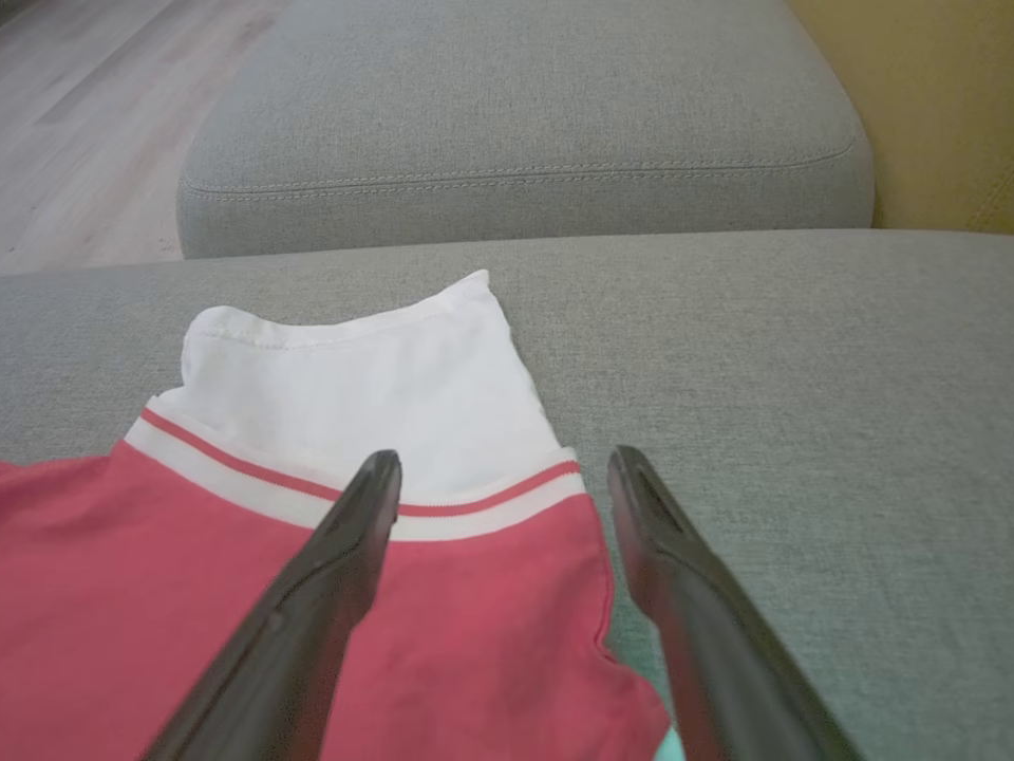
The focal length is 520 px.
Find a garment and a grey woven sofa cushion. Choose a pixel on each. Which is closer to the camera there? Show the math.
Garment: pixel (42, 588), depth ~ 15.5 cm
Grey woven sofa cushion: pixel (427, 119), depth ~ 37.7 cm
Depths: 15.5 < 37.7
Answer: garment
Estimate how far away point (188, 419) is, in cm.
18.7
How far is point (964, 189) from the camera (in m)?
0.340
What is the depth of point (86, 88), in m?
1.367
